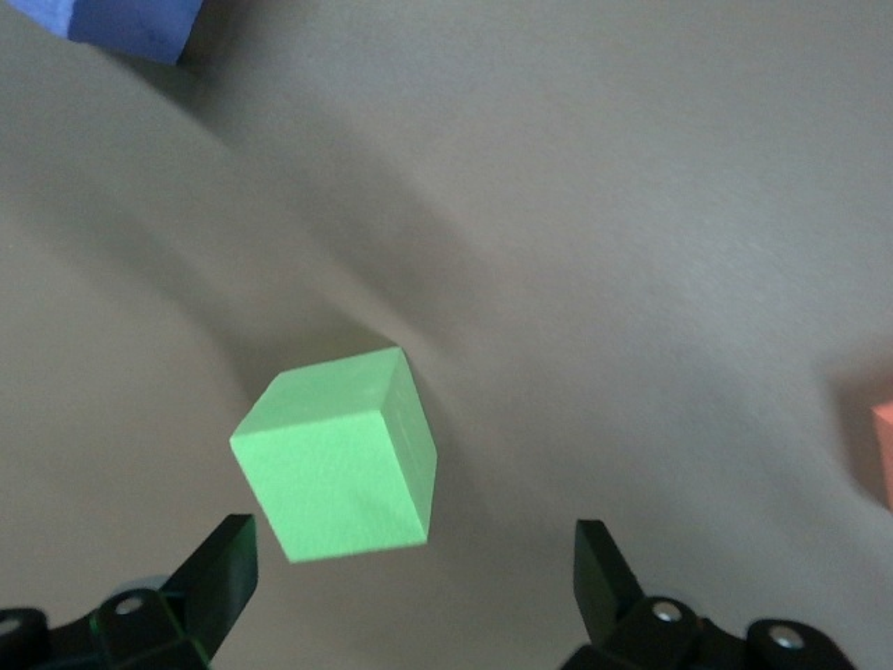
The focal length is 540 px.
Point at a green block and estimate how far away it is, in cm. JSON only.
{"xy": [339, 454], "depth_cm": 18.7}
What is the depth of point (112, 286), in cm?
23.6
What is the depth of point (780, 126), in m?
0.198
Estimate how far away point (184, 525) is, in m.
0.283
